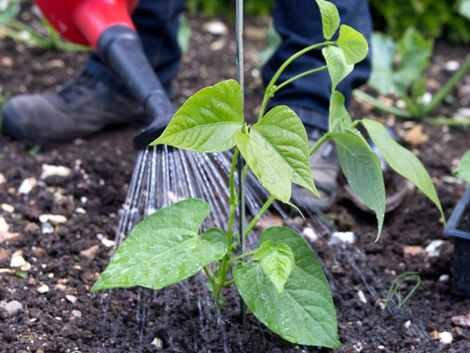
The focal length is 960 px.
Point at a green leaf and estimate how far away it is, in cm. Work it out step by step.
Position in the image: (165, 249)
Edges: (91, 289), (217, 228)
Size in pixels = √((217 − 91)² + (289 − 228)²) = 140 px
True size ≈ 15.1 cm
Depth = focal length × true size ÷ size in pixels = 960 × 15.1 ÷ 140 = 103.5 cm
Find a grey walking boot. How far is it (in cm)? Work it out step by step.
Position in the image: (68, 111)
Edges: (2, 120), (141, 106)
Size in pixels = √((141 − 2)² + (120 − 106)²) = 140 px
True size ≈ 23.2 cm
Depth = focal length × true size ÷ size in pixels = 960 × 23.2 ÷ 140 = 159.1 cm
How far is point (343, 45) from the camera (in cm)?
100.2
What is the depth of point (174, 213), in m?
1.07
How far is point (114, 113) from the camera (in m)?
1.61
